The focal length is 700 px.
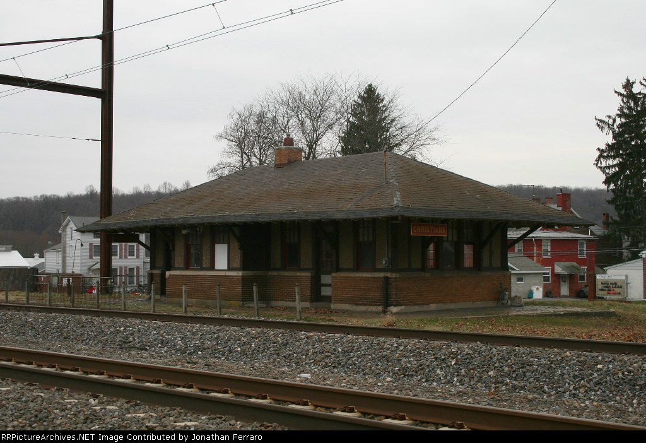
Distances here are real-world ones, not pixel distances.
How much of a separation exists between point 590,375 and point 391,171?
1336cm

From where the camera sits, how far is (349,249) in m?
20.8

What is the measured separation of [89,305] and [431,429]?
62.8ft

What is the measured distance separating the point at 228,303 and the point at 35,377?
520 inches

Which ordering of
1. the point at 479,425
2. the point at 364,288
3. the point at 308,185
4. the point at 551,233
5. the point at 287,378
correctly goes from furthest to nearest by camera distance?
the point at 551,233 > the point at 308,185 > the point at 364,288 > the point at 287,378 > the point at 479,425

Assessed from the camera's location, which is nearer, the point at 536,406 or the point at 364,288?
the point at 536,406

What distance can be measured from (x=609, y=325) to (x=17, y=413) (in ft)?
46.2

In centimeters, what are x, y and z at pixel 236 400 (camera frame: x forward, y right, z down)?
(761, -95, 195)

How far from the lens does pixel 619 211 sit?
189 ft

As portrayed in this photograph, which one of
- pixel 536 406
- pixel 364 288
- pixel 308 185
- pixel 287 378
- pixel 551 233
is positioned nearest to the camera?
pixel 536 406

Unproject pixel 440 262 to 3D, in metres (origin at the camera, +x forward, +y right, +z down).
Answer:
(21.02, 3.55, 1.25)

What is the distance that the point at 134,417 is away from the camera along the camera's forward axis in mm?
7367

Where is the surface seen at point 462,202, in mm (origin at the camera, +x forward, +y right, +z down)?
(20969, 4186, -560)

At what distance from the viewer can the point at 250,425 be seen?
721 centimetres

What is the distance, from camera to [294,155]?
28.3 metres

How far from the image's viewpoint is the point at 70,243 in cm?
6756

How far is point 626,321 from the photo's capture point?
18766 mm

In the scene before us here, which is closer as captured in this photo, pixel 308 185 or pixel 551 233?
pixel 308 185

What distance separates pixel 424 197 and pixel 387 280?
272 centimetres

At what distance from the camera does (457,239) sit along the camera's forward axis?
71.3 feet

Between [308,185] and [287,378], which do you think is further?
[308,185]

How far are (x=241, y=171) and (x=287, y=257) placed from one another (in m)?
7.35

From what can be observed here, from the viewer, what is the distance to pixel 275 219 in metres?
20.7
